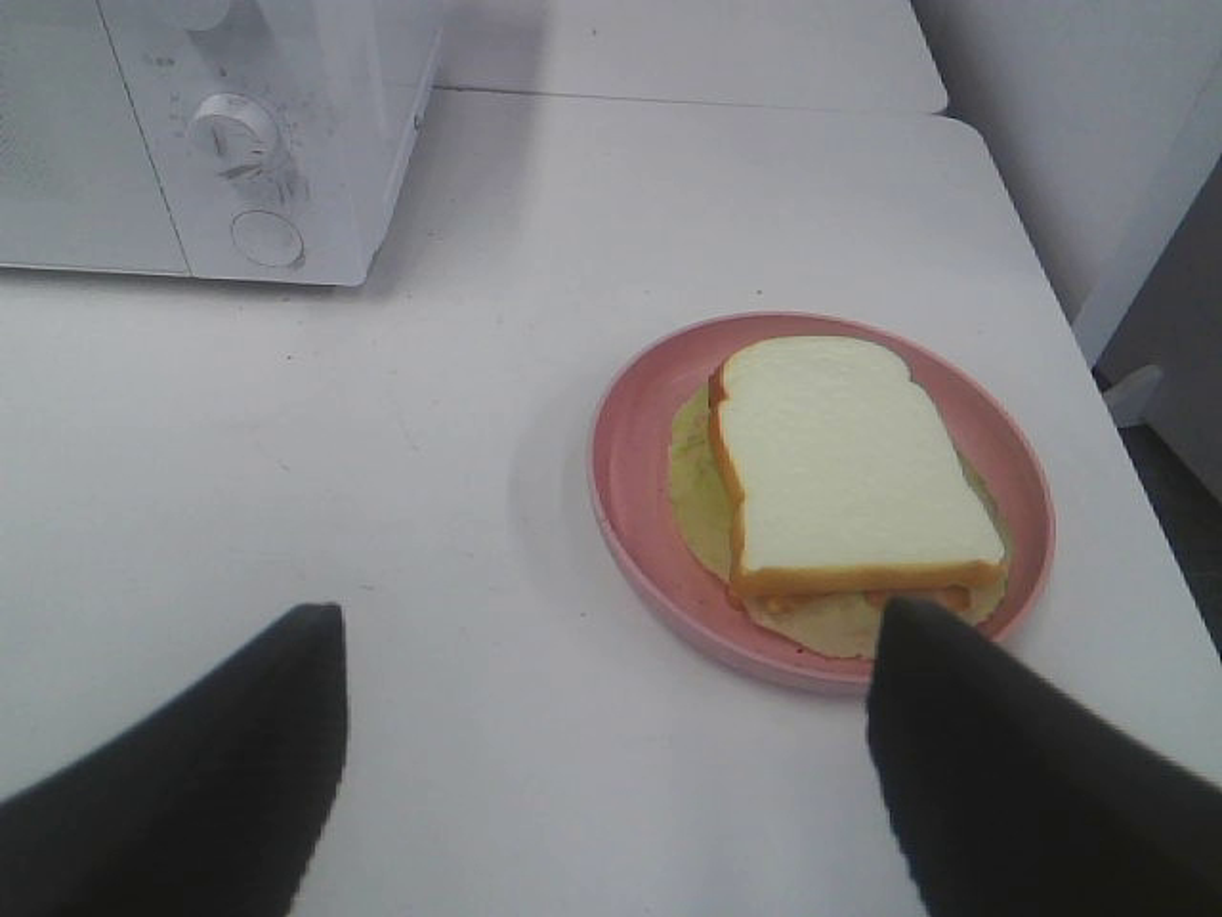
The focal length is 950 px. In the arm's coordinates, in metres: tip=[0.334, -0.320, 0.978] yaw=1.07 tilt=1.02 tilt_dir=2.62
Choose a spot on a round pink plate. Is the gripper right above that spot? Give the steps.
Round pink plate: pixel (631, 497)
Going straight down, the gripper lands: below the picture
Error right in the picture ≈ 0.029 m
Error up in the picture ≈ 0.195 m
Picture right, in the arm's axes = (cos(yaw), sin(yaw)) = (cos(1.07), sin(1.07)) = (0.480, 0.877)
Picture up, in the arm's axes = (-sin(yaw), cos(yaw)) = (-0.877, 0.480)
Move = error right * picture right + error up * picture up = 0.029 * (0.480, 0.877) + 0.195 * (-0.877, 0.480) = (-0.157, 0.119) m
New position = tip + move = (0.334, -0.320) + (-0.157, 0.119) = (0.177, -0.201) m
Distance to move = sqrt((-0.157)^2 + 0.119^2) = 0.197 m
Lined up (within 0.02 m)? 0.197 >= 0.02, so no
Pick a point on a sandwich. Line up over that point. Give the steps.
Sandwich: pixel (841, 480)
Going straight down, the gripper lands: below the picture
Error right in the picture ≈ 0.116 m
Error up in the picture ≈ 0.182 m
Picture right, in the arm's axes = (cos(yaw), sin(yaw)) = (cos(1.07), sin(1.07)) = (0.480, 0.877)
Picture up, in the arm's axes = (-sin(yaw), cos(yaw)) = (-0.877, 0.480)
Move = error right * picture right + error up * picture up = 0.116 * (0.480, 0.877) + 0.182 * (-0.877, 0.480) = (-0.104, 0.189) m
New position = tip + move = (0.334, -0.320) + (-0.104, 0.189) = (0.230, -0.131) m
Distance to move = sqrt((-0.104)^2 + 0.189^2) = 0.216 m
Lined up already (within 0.02 m)? 0.216 >= 0.02, so no
